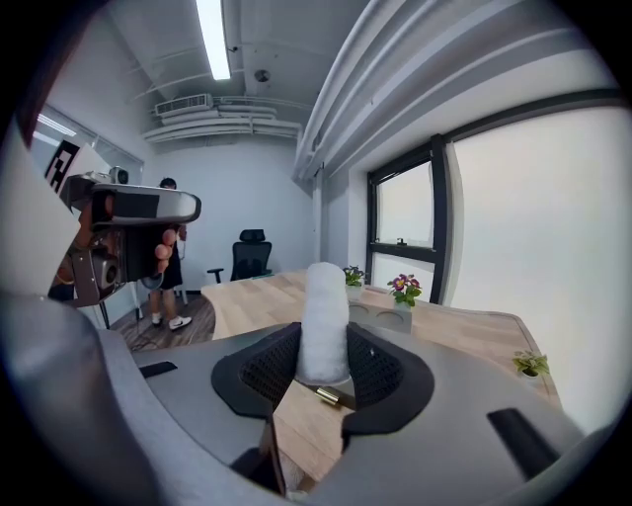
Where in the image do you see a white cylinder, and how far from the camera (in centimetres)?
(324, 322), 10 cm
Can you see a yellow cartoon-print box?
No
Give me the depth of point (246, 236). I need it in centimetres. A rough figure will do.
192 cm
